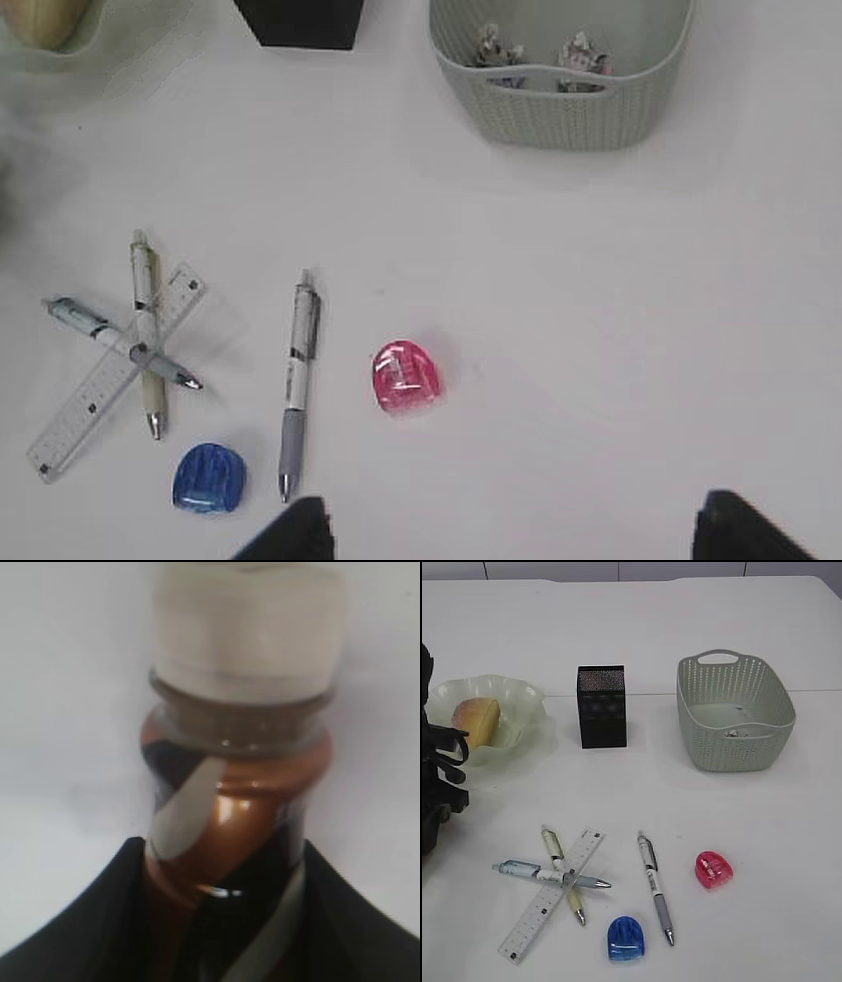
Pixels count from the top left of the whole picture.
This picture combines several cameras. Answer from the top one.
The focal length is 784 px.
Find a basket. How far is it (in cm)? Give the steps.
Position in the image: (561, 98)
Edges: (444, 75), (676, 75)
Span in the image = 676 - 444 = 232 px
Physical span: about 13.3 cm
Distance from the camera = focal length * physical span / span in the image = 784 * 13.3 / 232 = 44.9 cm
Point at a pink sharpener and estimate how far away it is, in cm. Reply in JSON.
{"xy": [404, 378], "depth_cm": 46.9}
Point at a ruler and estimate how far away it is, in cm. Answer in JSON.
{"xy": [112, 375], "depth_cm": 49.2}
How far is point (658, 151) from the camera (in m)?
0.516
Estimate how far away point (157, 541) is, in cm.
47.4
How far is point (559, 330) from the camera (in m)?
0.485
